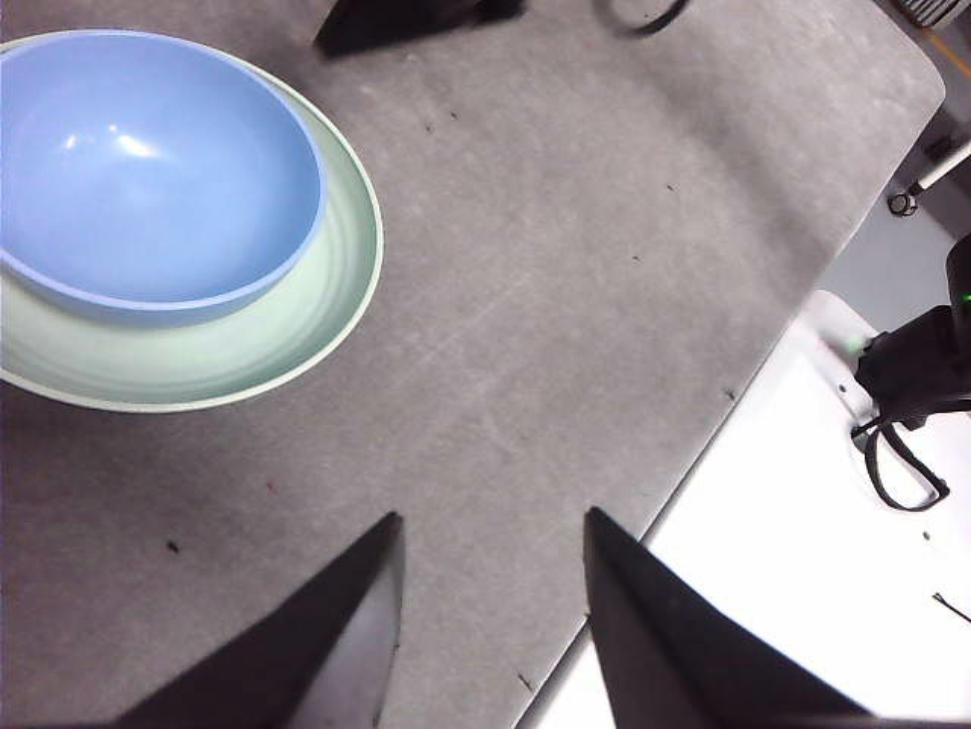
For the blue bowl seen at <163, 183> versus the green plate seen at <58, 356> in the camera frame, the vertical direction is up.
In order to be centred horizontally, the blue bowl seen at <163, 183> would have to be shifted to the right.
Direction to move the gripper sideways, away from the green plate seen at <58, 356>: right.
